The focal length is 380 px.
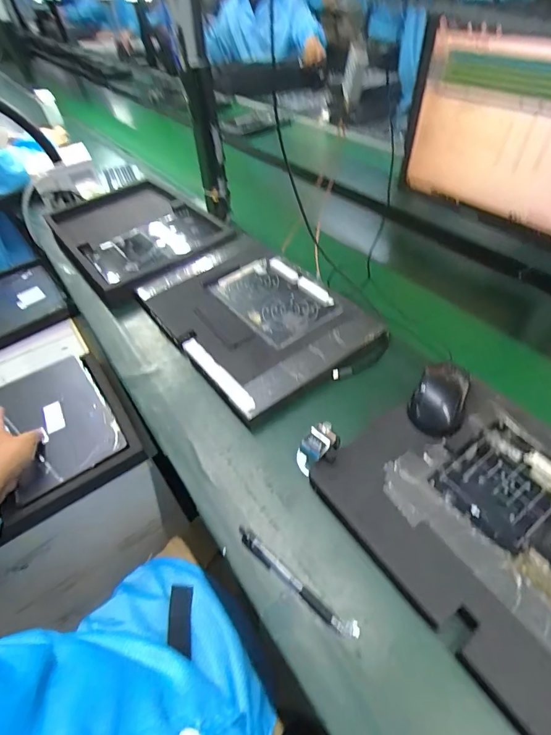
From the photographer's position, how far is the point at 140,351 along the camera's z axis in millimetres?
620

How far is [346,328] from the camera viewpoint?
578 mm

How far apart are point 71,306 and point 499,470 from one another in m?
0.866

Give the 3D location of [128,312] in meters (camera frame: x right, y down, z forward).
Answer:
(-0.261, -0.097, 0.681)

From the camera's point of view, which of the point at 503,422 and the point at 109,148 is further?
the point at 109,148

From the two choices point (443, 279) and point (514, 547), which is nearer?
point (514, 547)

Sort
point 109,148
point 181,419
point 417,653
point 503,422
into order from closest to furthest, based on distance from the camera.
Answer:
point 417,653 < point 503,422 < point 181,419 < point 109,148

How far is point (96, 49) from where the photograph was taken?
6.958 feet

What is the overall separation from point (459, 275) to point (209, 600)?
0.741 metres

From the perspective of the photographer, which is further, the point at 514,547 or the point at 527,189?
the point at 527,189

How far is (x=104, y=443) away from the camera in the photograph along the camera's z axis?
62.7 centimetres

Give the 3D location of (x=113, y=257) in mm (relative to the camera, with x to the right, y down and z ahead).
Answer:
(-326, -222, 769)

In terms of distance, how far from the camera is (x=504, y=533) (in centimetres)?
37.8

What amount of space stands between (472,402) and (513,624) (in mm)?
231

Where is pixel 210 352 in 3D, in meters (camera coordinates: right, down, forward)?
(-0.098, -0.023, 0.581)

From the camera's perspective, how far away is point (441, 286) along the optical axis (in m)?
0.814

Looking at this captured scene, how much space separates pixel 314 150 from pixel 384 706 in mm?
1341

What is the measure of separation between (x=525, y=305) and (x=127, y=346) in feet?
2.384

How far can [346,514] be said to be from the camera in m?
0.410

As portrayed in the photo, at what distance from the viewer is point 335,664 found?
1.120ft

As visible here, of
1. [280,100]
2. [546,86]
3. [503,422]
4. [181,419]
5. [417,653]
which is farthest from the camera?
[280,100]

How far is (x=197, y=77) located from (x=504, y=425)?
49.33 inches

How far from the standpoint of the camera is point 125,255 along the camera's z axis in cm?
76.3
